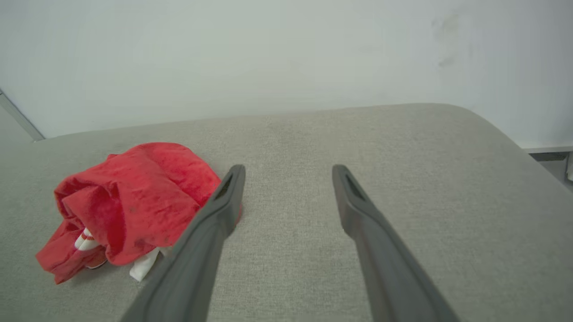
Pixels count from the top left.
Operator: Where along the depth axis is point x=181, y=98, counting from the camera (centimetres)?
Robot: Roughly 66.5 centimetres.
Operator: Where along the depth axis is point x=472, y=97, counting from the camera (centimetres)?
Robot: Roughly 59.2 centimetres.
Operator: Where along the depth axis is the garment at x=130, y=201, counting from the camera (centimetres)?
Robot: Roughly 19.6 centimetres.
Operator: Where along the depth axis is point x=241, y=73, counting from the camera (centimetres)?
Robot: Roughly 60.3 centimetres.
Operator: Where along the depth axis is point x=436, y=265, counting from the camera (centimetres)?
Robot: Roughly 19.6 centimetres.
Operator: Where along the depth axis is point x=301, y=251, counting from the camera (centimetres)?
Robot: Roughly 22.0 centimetres.
